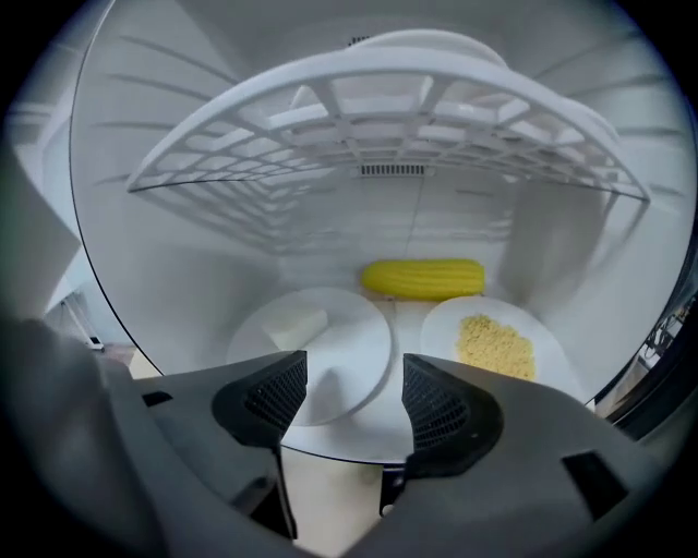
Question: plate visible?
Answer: Yes

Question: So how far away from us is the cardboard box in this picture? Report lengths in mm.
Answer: Not visible

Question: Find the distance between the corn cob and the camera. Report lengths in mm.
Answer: Approximately 189 millimetres

